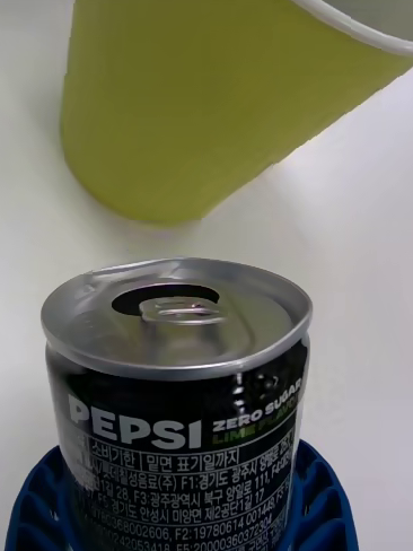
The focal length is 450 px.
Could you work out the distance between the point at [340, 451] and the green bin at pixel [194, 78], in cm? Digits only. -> 32.2
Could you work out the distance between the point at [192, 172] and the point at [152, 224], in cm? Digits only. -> 9.0
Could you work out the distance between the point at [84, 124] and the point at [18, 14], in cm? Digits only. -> 15.7
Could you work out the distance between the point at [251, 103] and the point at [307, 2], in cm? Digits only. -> 6.2
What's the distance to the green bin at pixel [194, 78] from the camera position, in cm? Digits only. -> 21.6
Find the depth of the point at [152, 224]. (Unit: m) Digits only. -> 0.371
